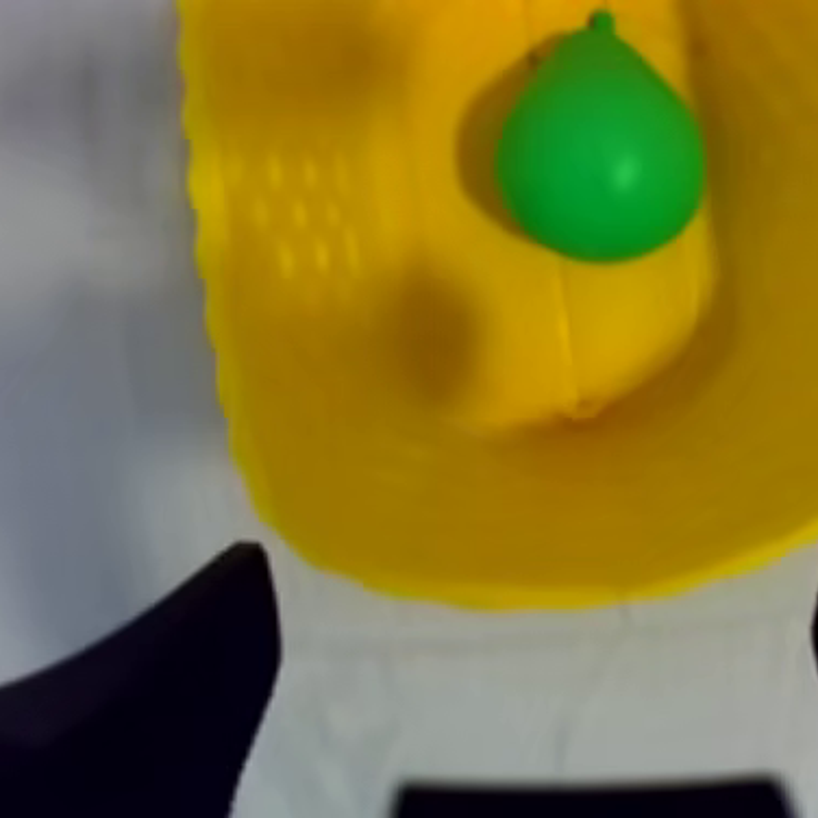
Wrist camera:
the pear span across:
63 mm
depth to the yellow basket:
279 mm
